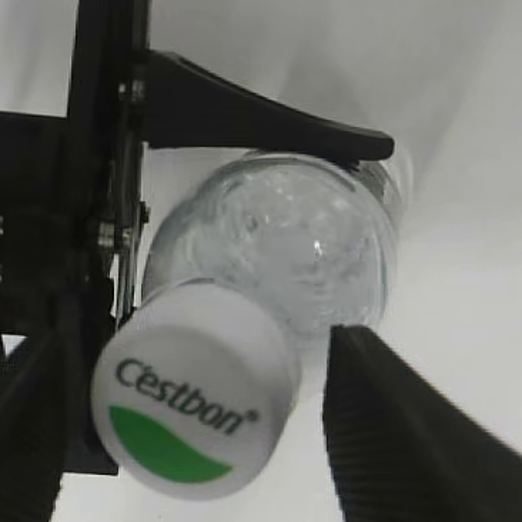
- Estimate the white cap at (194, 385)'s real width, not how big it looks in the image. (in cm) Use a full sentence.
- A gripper closing on the white cap at (194, 385) needs an opening of about 3 cm.
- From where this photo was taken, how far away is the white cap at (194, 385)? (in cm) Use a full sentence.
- The camera sees the white cap at (194, 385) at a depth of 12 cm.
